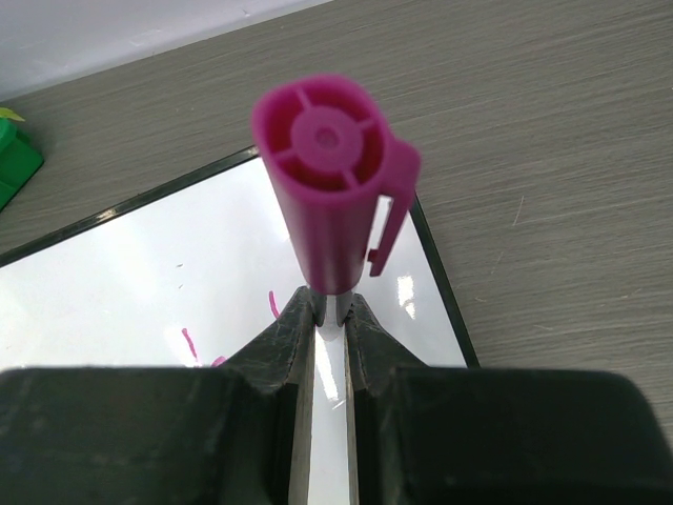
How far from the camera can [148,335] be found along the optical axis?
0.20m

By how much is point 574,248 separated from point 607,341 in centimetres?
7.0

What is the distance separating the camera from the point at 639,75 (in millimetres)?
349

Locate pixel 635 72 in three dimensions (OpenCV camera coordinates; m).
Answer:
(0.256, -0.155, 0.351)

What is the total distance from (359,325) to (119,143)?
1.570 ft

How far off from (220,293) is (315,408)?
72mm

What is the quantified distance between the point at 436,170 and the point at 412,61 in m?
0.13

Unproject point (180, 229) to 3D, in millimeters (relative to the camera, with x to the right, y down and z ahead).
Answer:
(-72, -10, 187)

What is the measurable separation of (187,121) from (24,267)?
1.021 feet

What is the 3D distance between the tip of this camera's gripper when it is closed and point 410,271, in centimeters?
5.1

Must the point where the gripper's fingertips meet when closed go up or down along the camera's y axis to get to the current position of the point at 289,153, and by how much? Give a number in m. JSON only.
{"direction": "up", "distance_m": 0.030}

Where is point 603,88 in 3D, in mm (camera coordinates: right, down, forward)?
(229, -141, 353)

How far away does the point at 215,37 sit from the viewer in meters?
0.51

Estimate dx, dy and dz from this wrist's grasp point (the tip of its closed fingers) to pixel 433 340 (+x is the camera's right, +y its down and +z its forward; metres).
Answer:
(0.047, 0.023, 0.040)

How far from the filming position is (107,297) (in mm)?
195

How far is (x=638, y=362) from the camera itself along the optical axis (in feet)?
0.90

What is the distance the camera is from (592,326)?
11.34 inches

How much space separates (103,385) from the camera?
3.4 centimetres

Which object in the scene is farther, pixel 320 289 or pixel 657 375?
pixel 657 375

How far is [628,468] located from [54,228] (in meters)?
0.55

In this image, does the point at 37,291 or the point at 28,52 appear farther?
the point at 28,52

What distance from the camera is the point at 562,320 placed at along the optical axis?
0.29m

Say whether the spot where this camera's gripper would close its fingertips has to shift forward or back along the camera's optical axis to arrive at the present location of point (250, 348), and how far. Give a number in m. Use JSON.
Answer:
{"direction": "back", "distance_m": 0.058}

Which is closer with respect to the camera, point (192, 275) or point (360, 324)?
point (360, 324)

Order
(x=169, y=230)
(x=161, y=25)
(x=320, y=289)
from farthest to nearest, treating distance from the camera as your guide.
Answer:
(x=161, y=25) → (x=169, y=230) → (x=320, y=289)

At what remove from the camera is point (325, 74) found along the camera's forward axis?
1.436ft

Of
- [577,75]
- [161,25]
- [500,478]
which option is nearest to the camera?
[500,478]
